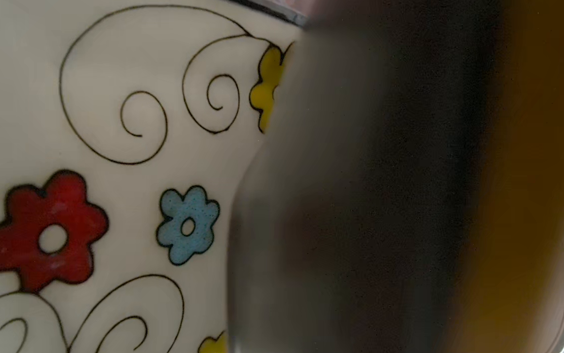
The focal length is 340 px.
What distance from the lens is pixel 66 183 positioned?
10.9cm

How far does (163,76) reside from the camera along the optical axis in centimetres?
13.3

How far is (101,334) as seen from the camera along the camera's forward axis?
0.412 ft

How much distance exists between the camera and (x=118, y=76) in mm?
118

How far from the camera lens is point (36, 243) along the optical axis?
4.08 inches

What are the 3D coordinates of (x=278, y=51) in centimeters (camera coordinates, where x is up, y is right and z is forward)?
(6.0, -0.2, 18.1)

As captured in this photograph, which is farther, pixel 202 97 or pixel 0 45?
pixel 202 97

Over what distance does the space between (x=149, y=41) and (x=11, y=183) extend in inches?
2.53

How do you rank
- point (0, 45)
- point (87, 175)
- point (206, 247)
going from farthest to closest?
point (206, 247) → point (87, 175) → point (0, 45)

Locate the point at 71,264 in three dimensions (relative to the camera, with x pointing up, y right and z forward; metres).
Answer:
(-0.029, -0.074, 0.114)

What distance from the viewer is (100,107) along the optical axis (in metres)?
0.114

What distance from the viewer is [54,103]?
102mm

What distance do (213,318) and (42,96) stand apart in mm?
125

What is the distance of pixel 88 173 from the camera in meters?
0.114

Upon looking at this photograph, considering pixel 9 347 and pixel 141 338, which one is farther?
pixel 141 338

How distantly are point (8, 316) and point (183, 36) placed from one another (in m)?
0.109

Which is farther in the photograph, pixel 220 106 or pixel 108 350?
pixel 220 106

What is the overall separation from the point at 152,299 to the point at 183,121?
0.074 meters

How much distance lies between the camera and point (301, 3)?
0.761 feet

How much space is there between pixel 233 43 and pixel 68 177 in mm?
90

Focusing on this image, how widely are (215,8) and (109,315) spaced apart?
0.412ft

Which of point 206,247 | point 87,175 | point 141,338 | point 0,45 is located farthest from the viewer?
point 206,247

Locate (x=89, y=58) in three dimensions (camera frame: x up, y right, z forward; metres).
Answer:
(0.035, -0.062, 0.109)
